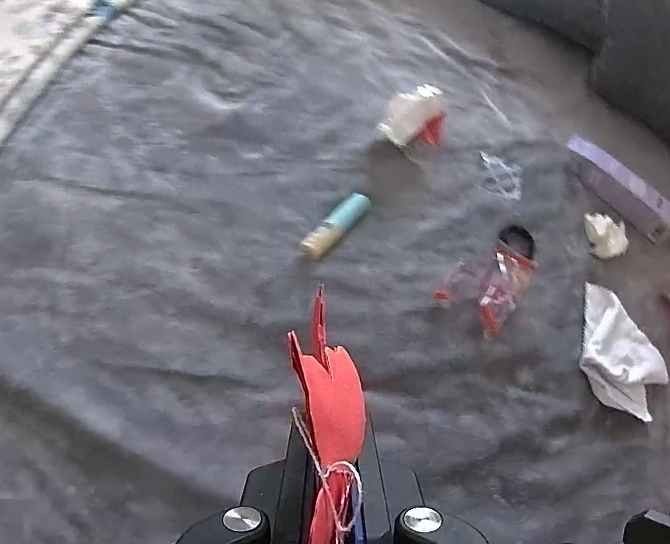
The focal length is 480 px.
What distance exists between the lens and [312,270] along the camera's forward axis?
35.8 cm

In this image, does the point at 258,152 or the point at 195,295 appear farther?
the point at 258,152

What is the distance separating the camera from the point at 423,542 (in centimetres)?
7.2

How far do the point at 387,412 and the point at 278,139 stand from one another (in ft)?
0.870

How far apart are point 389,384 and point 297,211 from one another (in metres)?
0.159

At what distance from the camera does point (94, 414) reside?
27.8 centimetres

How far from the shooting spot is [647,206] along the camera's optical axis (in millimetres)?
412

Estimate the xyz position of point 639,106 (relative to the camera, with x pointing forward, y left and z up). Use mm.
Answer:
(509, -399, 224)

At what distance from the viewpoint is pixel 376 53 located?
0.526 metres

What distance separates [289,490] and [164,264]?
0.955 feet

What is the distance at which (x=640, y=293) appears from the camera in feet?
1.270

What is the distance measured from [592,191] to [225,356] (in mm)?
402

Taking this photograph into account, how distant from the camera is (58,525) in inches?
9.26

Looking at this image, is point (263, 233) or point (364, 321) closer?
point (364, 321)

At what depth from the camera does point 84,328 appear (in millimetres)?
310

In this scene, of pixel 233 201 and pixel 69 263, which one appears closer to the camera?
pixel 69 263

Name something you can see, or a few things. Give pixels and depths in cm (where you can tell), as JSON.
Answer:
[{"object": "white tissue", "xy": [623, 357], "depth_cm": 34.1}, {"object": "teal tube", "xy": [336, 225], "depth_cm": 37.2}, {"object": "black ring", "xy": [516, 237]}, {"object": "grey blanket", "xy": [170, 229], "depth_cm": 36.5}, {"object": "crumpled wad", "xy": [606, 235], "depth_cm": 39.7}, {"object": "purple box", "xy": [623, 187], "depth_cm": 42.0}]

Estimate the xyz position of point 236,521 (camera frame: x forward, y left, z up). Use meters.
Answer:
(0.076, 0.018, -0.045)
